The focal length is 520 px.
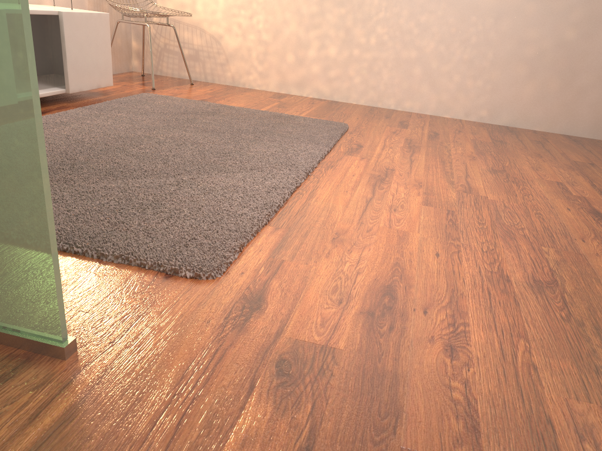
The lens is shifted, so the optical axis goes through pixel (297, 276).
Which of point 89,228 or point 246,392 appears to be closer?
point 246,392

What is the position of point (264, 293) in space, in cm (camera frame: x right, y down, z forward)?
(-7, 4, 117)

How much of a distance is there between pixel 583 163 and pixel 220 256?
7.75ft

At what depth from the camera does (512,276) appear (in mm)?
1392

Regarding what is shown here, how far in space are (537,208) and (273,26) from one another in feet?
8.44

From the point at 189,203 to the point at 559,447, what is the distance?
115cm

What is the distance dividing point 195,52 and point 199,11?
0.28 meters

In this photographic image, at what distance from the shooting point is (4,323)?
0.90 metres

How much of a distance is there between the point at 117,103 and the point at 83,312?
211cm

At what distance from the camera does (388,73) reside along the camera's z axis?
3672 mm

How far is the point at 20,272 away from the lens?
84 cm

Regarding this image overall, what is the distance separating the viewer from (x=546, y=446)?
0.83 meters

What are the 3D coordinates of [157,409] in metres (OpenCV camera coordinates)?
(-0.22, 0.21, 0.81)

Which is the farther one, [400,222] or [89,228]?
[400,222]

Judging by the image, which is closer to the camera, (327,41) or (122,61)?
(327,41)

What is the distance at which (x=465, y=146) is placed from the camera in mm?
2857

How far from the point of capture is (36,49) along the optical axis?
117 inches

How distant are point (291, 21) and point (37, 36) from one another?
1.67m

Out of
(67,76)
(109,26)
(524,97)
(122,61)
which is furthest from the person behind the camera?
(122,61)

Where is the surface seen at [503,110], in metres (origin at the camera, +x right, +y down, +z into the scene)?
(1.43, -1.15, 3.60)

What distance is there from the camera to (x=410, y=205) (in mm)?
1840

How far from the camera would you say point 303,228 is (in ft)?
5.04

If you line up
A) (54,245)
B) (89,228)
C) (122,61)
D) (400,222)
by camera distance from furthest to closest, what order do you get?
(122,61) > (400,222) > (89,228) > (54,245)
